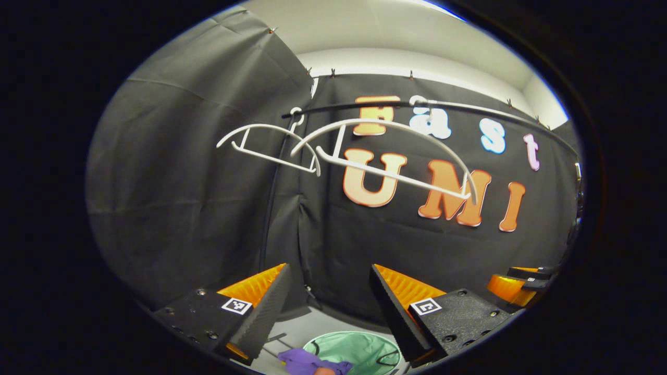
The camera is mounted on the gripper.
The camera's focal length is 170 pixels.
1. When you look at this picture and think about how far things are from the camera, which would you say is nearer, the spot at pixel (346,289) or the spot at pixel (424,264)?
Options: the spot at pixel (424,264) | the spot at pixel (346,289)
the spot at pixel (424,264)
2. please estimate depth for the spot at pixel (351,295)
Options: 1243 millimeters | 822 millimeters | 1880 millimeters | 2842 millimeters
822 millimeters
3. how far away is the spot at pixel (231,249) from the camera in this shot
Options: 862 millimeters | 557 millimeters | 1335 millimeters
557 millimeters
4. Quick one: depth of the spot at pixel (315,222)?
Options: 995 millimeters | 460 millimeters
995 millimeters
